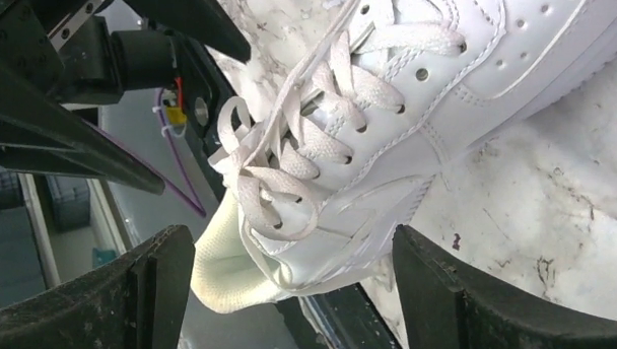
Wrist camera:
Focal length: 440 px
<question>At what distance from the camera does point (403, 11) appear? [centimetres] Return JSON.</question>
<answer>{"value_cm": 14.5}</answer>
<question>At what distance from the camera does point (134, 80) appear? [centimetres] Return JSON.</question>
<answer>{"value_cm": 45.6}</answer>
<question>At what distance from the camera does point (541, 287) appear? [centimetres] Return JSON.</question>
<answer>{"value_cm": 20.1}</answer>
<question>At what distance from the camera does point (533, 161) appear? [centimetres] Return JSON.</question>
<answer>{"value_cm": 19.2}</answer>
<question>At what distance from the camera does point (323, 300) appear? [centimetres] Return JSON.</question>
<answer>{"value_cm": 35.7}</answer>
